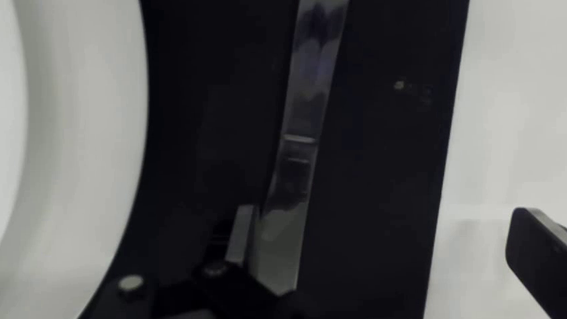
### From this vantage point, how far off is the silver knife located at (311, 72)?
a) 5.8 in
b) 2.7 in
a

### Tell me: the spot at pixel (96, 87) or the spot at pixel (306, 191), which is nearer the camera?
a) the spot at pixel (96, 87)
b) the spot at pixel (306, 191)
a

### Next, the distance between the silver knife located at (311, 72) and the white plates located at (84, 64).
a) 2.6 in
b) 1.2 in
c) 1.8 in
a

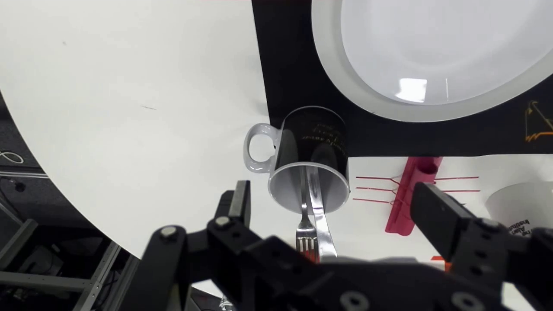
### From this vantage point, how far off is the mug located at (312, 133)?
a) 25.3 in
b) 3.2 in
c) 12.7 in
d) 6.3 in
c

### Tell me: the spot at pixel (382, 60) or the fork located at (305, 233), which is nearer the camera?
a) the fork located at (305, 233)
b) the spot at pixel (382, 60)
b

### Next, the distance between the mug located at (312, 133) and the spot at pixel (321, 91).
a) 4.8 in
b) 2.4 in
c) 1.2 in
b

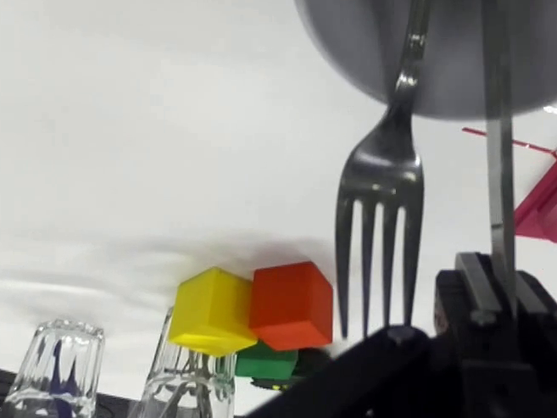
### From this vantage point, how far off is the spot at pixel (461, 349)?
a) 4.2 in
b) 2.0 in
a

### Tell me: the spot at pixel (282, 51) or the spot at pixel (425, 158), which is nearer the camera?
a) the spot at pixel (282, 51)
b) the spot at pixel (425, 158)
a

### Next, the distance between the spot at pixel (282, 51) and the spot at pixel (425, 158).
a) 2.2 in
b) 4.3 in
b

